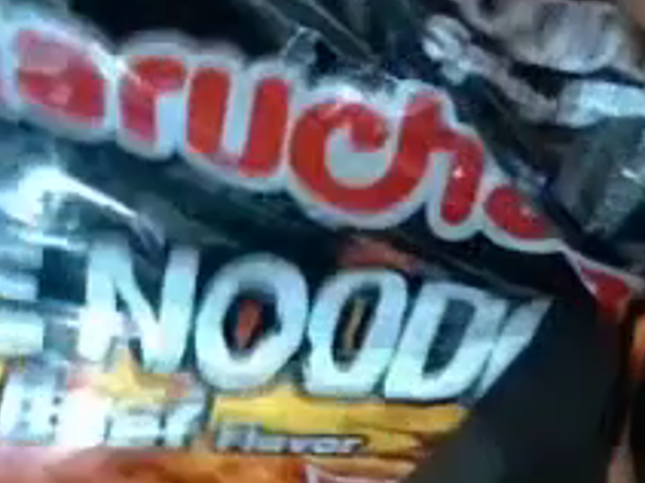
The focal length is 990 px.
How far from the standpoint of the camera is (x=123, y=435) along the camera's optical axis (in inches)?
4.25

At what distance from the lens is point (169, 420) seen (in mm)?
106

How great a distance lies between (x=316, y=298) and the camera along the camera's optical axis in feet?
0.317

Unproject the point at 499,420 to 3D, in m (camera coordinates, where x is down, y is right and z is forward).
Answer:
(0.013, 0.013, 0.074)

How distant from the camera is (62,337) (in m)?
0.103

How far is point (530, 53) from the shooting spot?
0.081 meters

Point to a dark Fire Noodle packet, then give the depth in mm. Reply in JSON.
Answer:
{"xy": [139, 197], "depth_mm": 94}

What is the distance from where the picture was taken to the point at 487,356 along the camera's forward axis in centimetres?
9.7

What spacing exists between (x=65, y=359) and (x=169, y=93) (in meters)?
0.031

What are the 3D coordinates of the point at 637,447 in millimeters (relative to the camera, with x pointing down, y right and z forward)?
(20, 30, 93)

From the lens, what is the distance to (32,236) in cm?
9.8

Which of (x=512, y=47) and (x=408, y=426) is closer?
(x=512, y=47)

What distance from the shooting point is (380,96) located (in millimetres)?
85

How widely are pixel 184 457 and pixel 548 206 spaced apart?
4.7 centimetres

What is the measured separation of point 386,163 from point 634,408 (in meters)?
0.033

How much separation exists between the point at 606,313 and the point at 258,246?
3.3cm
